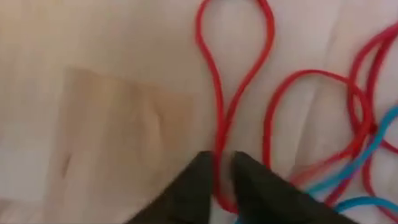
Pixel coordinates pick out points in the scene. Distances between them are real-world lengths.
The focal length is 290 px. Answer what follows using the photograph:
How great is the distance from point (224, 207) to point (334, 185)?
0.04 m

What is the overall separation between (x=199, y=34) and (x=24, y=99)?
5.1cm

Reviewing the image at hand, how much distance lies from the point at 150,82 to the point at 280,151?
4.7 cm

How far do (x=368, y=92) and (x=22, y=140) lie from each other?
0.347 ft

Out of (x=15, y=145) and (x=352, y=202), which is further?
(x=352, y=202)

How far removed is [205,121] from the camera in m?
0.09

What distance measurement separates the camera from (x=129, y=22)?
3.09 inches

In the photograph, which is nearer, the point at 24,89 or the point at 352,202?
the point at 24,89

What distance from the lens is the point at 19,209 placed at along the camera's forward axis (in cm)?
8.5

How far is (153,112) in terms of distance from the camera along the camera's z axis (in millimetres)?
85

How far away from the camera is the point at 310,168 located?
0.10 m

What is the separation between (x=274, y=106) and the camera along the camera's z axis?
9.0 centimetres

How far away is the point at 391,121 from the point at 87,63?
9.8cm

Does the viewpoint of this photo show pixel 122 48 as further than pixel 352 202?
No

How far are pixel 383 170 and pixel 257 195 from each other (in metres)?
0.06

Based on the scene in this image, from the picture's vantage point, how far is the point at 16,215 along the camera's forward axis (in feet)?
0.28

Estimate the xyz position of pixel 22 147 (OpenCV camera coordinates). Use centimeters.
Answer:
(-4.9, 1.0, 8.1)

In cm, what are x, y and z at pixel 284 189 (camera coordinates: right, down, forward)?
(2.2, 2.0, 7.5)

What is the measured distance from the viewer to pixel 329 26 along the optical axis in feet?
0.29

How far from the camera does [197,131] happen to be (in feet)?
0.29

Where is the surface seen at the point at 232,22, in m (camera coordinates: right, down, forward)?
(0.010, -0.025, 0.083)
